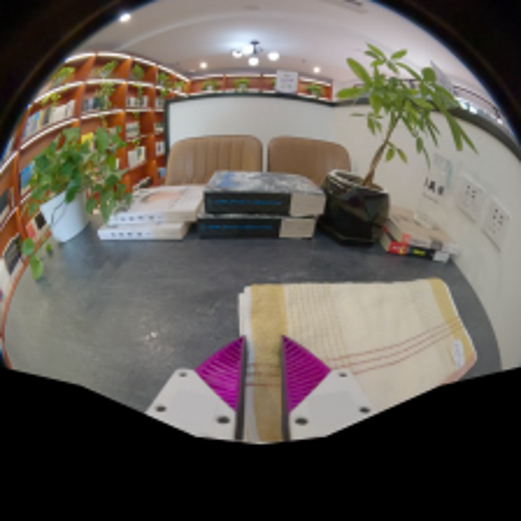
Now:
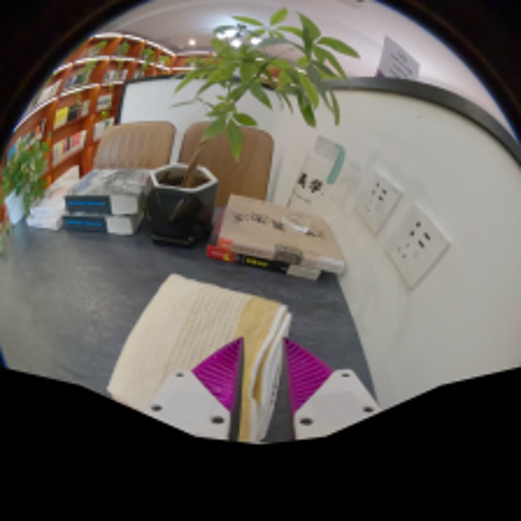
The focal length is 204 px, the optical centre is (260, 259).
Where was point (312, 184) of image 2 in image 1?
[438, 189]
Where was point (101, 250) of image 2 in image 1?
[286, 255]
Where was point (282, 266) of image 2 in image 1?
[431, 253]
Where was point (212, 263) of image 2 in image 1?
[394, 257]
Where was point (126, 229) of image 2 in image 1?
[307, 231]
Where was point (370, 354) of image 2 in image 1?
[486, 304]
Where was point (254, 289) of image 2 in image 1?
[427, 272]
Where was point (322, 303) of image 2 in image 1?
[456, 277]
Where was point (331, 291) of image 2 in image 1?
[455, 269]
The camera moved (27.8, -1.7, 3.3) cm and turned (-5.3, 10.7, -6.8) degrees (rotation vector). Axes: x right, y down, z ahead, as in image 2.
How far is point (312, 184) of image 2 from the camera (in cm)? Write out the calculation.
Same point in image 1: (438, 189)
Lens distortion: too large to triangulate
Estimated depth ≈ 32.6 cm
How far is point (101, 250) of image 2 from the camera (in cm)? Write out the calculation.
Same point in image 1: (286, 255)
Lens distortion: too large to triangulate
Estimated depth ≈ 28.9 cm
